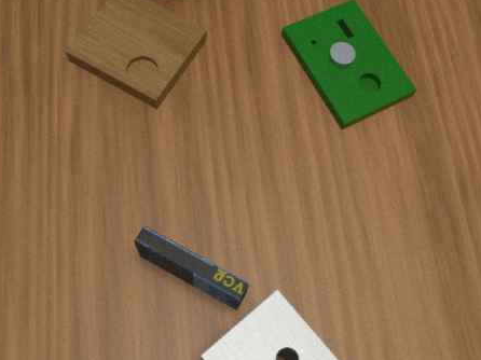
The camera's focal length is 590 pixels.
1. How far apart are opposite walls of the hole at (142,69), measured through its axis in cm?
2.7
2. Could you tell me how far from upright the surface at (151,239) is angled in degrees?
90
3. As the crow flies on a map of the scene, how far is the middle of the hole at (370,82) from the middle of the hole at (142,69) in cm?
20.0
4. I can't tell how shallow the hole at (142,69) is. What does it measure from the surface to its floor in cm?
0.6
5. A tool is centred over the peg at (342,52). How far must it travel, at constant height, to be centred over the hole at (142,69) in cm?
17.6
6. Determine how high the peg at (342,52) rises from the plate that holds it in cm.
0.8
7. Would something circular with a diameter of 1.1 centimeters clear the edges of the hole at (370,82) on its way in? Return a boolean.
true
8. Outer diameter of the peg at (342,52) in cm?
2.3
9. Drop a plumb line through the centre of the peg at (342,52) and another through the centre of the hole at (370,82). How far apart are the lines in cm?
3.5
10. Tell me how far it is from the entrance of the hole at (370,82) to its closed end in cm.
0.9
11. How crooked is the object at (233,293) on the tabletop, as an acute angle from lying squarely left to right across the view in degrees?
29
